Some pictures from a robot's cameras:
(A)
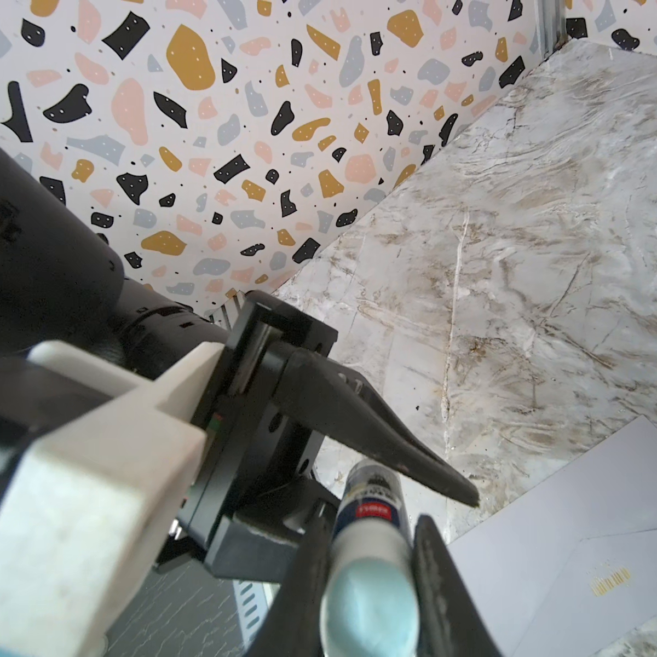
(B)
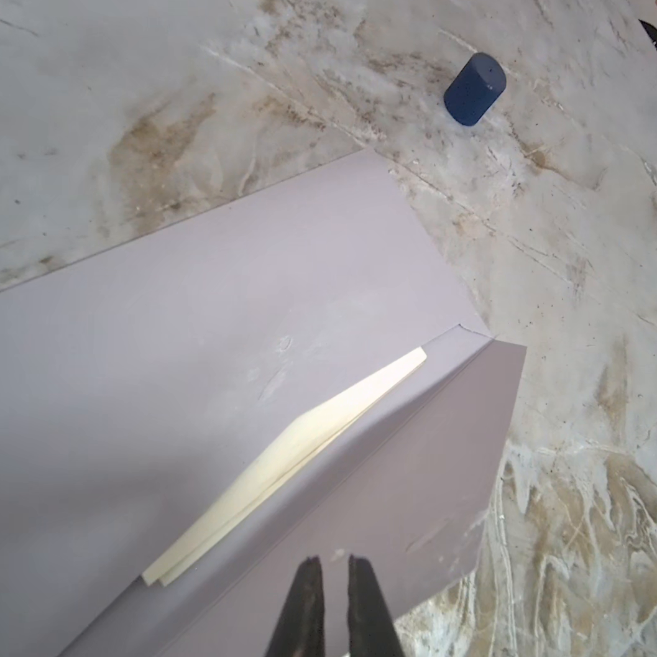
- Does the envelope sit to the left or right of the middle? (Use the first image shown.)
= right
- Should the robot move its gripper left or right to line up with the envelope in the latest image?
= left
